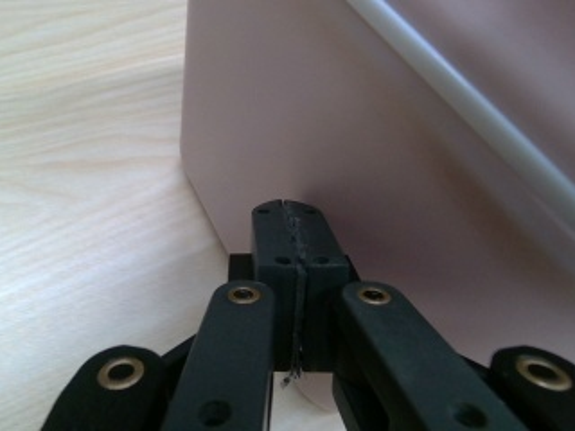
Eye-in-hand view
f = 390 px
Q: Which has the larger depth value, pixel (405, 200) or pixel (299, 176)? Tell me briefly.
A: My answer is pixel (299, 176).
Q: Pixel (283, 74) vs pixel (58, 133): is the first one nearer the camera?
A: yes
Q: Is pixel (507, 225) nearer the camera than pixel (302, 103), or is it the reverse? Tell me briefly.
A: Should be pixel (507, 225).
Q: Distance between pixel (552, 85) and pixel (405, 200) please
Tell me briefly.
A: About 3.0 centimetres.
